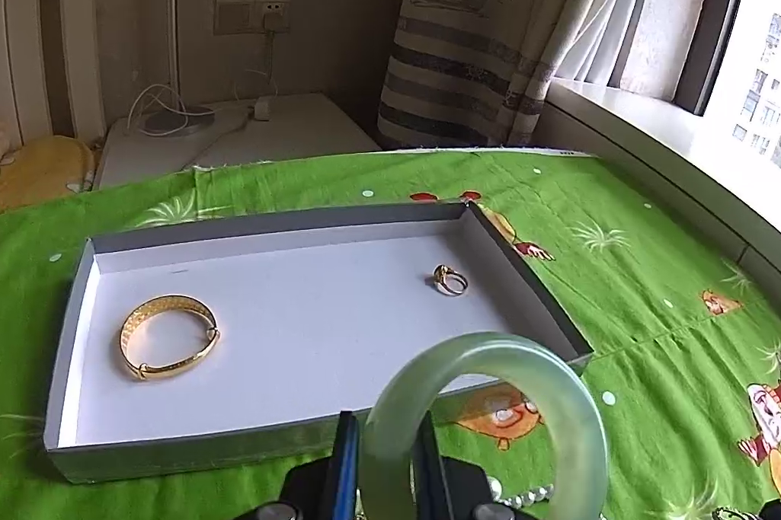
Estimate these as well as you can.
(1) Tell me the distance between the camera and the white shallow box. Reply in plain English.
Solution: It's 29.2cm away.
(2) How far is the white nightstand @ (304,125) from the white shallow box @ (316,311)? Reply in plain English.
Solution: Looks like 71.0cm.
